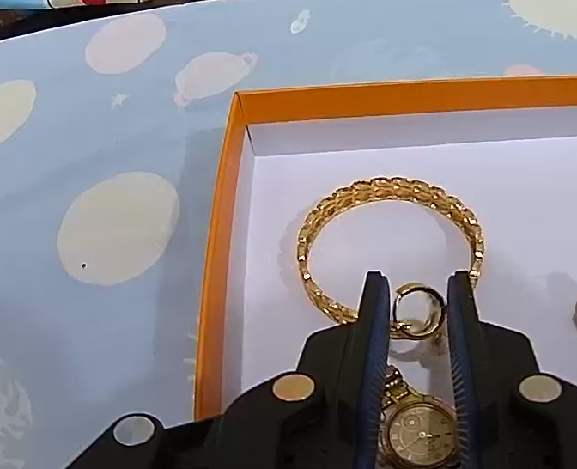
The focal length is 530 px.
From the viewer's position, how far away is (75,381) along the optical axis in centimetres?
15.7

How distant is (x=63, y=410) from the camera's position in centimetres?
15.2

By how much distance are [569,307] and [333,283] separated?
0.07m

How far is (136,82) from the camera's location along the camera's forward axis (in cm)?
23.9

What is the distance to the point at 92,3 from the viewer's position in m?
0.33

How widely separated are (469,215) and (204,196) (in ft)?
0.31

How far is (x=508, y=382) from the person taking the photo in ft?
0.27

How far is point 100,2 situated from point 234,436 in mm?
334

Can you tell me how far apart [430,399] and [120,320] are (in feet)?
0.33

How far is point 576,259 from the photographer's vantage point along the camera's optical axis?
0.15 metres

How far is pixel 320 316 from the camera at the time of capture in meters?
0.16

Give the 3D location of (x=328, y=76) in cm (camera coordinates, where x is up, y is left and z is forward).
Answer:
(6.9, -1.6, 22.5)

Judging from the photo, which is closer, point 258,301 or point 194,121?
point 258,301

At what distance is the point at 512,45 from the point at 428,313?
15.1 cm

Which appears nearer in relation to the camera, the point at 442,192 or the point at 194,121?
the point at 442,192

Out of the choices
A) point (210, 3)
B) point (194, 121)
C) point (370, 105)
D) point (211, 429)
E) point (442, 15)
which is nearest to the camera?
point (211, 429)

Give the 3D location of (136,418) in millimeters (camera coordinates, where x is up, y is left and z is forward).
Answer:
(-30, 26, 81)

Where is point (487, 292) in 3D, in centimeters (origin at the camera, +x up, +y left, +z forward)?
(-1.9, -6.0, 15.5)

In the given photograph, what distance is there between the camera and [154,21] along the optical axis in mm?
269

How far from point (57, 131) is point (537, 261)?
208 millimetres

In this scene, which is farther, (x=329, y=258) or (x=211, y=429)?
(x=329, y=258)

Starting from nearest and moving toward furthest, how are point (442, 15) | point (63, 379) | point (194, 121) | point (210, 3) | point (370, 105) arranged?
1. point (63, 379)
2. point (370, 105)
3. point (194, 121)
4. point (442, 15)
5. point (210, 3)

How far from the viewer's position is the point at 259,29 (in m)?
0.25
